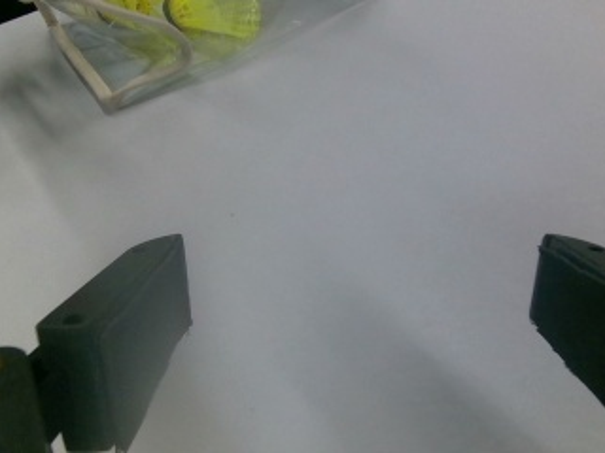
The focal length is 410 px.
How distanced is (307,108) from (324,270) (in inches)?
4.81

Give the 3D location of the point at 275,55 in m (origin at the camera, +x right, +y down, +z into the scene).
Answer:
(-0.020, -0.128, 0.307)

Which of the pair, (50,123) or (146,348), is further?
(50,123)

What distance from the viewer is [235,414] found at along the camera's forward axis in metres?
0.147

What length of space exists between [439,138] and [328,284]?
105 mm

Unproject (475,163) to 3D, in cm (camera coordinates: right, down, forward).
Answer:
(8.7, -3.2, 20.1)

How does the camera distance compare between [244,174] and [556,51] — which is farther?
[556,51]

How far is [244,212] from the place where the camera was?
0.209 m

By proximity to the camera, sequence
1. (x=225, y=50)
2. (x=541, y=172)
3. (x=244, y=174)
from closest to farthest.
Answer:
(x=541, y=172), (x=244, y=174), (x=225, y=50)

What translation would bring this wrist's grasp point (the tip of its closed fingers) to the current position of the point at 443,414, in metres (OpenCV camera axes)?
(0.032, 0.055, 0.020)

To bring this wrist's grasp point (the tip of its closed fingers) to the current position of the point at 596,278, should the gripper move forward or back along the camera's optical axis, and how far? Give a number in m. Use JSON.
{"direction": "back", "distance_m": 0.038}

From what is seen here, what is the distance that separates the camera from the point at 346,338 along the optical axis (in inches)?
6.14

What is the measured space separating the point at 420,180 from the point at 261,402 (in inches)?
4.92

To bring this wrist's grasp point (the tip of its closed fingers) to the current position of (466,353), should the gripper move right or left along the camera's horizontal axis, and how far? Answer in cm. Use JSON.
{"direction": "right", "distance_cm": 4.4}

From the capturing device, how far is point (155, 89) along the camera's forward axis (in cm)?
30.1

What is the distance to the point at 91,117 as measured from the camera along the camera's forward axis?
0.295 meters

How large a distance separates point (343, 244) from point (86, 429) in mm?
134

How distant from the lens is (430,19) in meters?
0.302

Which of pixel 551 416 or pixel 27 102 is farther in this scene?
pixel 27 102

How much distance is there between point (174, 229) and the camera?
0.211 metres

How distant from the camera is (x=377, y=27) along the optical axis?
0.308m

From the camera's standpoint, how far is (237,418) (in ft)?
0.480

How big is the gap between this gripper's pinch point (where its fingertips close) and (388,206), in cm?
8.8

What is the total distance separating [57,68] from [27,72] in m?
0.029

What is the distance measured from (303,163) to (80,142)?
158 millimetres

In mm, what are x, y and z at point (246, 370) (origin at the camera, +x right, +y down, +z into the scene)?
(-21, 55, 156)

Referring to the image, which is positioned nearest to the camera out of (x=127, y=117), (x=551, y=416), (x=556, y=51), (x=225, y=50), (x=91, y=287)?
(x=91, y=287)
